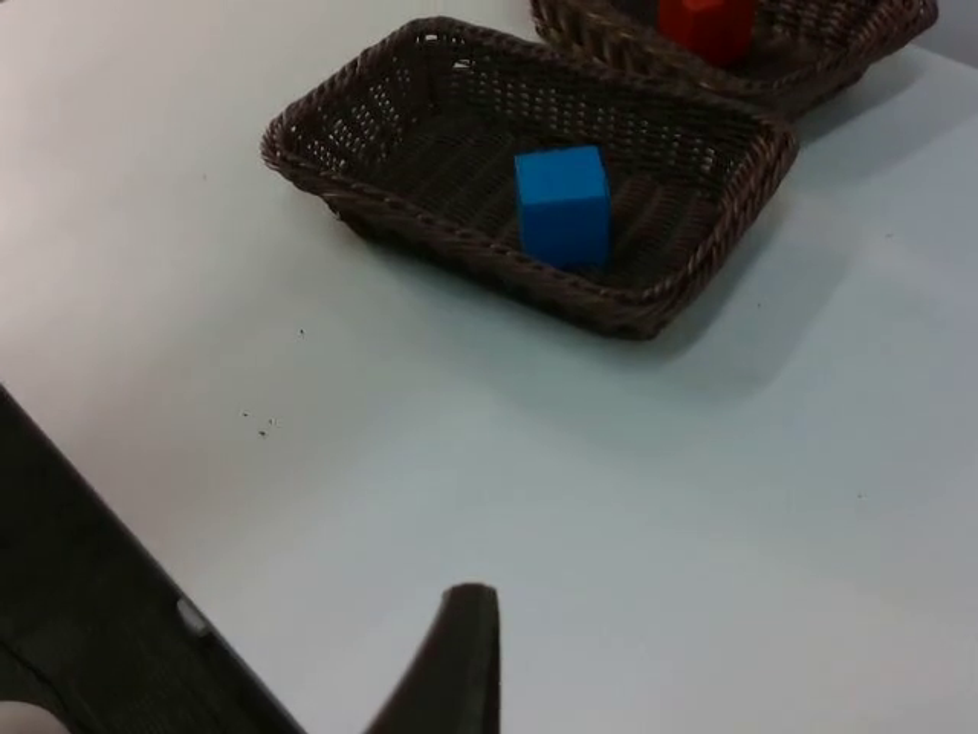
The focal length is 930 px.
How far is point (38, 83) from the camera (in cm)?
75.5
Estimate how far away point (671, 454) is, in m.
0.483
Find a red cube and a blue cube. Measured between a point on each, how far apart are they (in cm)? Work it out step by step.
Red cube: at (714, 29), depth ~ 66.2 cm
Blue cube: at (561, 184), depth ~ 53.4 cm
Offset across the image ~ 18.0 cm
Depth offset = 66.2 - 53.4 = 12.8 cm
Distance = sqrt(offset across the image**2 + depth offset**2) = sqrt(18.0**2 + 12.8**2) = 22.1 cm
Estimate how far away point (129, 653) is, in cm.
126.9
